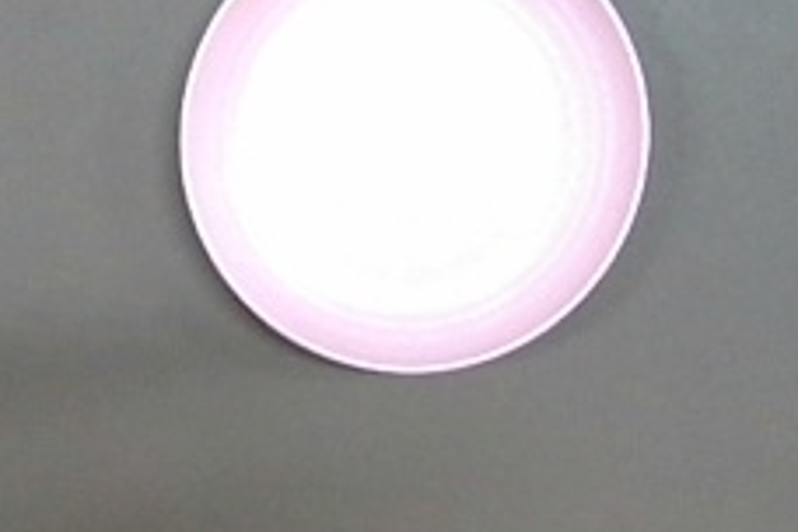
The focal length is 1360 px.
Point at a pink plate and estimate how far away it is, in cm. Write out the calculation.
Position in the image: (414, 138)
Edges: (180, 138), (649, 138)
Apparent span = 649 - 180 = 469 px
True span ≈ 19.7 cm
Distance from the camera = focal length · true span / apparent span = 1360 · 19.7 / 469 = 57.1 cm
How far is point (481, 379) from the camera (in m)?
0.61
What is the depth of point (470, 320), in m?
0.59
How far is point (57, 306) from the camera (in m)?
0.61
